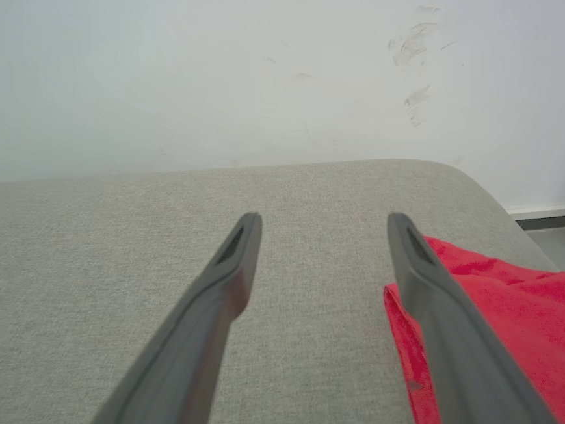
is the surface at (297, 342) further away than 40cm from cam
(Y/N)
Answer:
N
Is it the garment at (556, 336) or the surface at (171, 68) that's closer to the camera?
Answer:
the garment at (556, 336)
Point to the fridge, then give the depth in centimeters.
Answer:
not in the image
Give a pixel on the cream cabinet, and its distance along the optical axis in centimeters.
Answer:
can't see any cream cabinet
